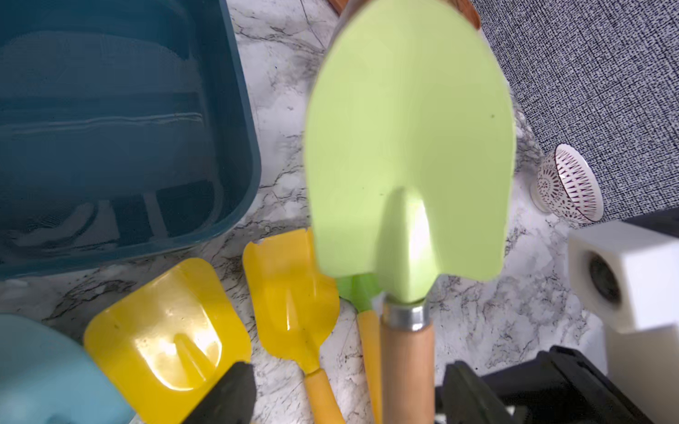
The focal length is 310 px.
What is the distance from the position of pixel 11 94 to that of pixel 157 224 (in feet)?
0.375

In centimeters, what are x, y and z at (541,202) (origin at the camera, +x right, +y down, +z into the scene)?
(29.2, -1.3, 44.0)

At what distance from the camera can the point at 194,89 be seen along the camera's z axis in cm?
24.9

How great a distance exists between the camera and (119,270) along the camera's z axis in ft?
0.651

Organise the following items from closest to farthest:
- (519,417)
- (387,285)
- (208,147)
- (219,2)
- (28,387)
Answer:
1. (387,285)
2. (519,417)
3. (28,387)
4. (219,2)
5. (208,147)

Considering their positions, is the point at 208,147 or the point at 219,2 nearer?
the point at 219,2

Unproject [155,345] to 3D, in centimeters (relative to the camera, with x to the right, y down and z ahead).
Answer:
(-10.7, 7.3, 18.4)

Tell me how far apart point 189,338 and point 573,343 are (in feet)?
1.494

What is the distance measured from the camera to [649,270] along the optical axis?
0.318 feet

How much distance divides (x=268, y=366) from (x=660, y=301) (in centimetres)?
21.3

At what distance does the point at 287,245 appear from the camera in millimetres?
233

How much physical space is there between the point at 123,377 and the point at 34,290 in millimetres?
70

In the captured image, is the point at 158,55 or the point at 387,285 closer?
the point at 387,285

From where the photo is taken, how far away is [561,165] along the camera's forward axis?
45.3cm

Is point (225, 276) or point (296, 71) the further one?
point (296, 71)

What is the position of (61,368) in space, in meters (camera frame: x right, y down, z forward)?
(-0.149, 0.078, 0.170)

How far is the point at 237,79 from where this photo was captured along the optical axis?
0.202m

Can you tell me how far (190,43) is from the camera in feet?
0.846

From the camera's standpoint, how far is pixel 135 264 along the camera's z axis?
203 millimetres

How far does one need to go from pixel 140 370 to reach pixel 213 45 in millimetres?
208

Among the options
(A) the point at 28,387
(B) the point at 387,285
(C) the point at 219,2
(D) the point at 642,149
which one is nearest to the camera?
(B) the point at 387,285

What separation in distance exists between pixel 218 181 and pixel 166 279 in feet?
0.256

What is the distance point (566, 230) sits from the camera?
47.5 centimetres
